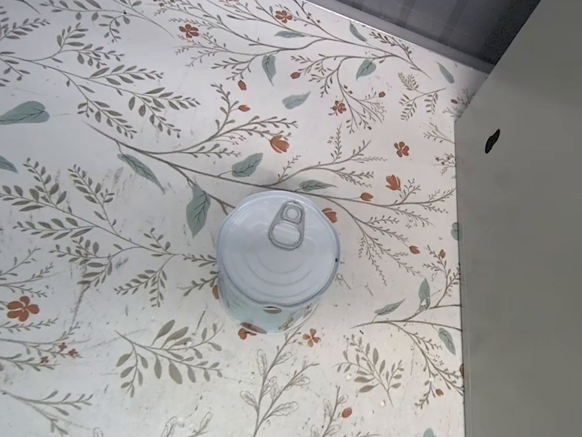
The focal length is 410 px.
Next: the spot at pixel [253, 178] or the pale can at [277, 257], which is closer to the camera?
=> The pale can at [277, 257]
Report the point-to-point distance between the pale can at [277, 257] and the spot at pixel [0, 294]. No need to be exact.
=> 17 centimetres
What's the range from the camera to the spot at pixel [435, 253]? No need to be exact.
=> 35 centimetres
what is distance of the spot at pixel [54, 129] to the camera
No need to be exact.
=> 35 centimetres
